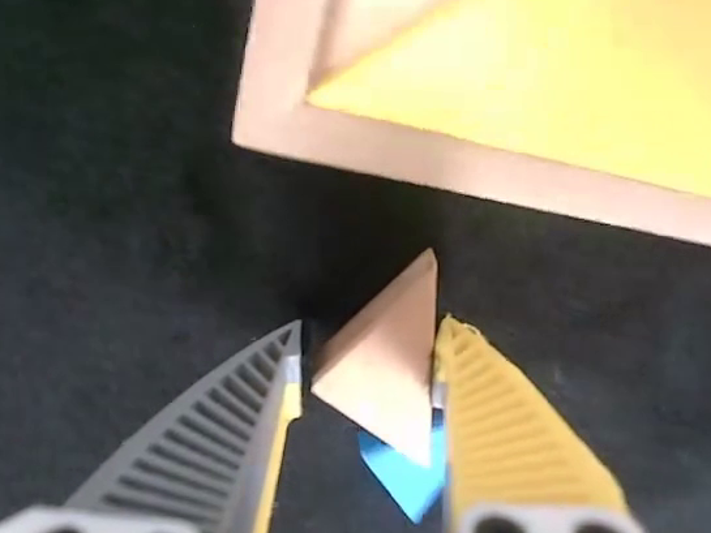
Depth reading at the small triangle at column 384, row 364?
approximately 11.7 centimeters
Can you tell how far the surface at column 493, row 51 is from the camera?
approximately 9.8 centimeters
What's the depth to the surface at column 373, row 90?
approximately 9.9 centimeters
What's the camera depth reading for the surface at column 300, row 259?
approximately 11.7 centimeters
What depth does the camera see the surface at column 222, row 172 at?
approximately 10.6 centimeters
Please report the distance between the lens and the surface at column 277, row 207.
approximately 11.1 centimeters
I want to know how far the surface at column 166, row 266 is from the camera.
approximately 11.4 centimeters
